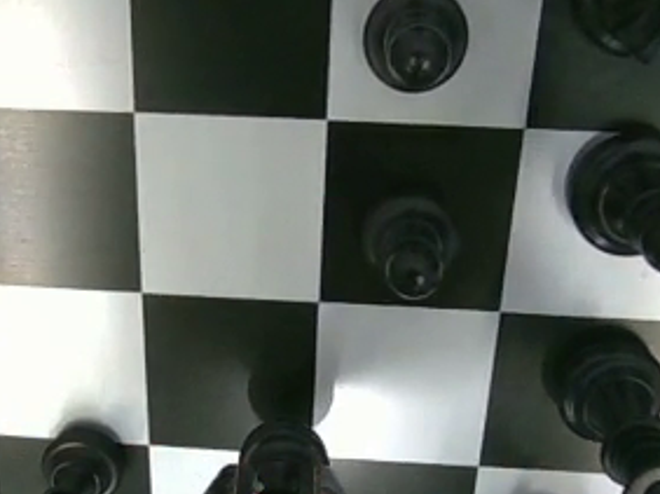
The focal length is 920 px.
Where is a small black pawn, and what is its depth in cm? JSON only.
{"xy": [83, 457], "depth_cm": 17.4}
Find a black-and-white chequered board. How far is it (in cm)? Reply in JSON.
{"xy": [136, 136], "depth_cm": 15.2}
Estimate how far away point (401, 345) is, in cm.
16.4
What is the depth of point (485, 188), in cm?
15.1
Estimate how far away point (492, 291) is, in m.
0.158
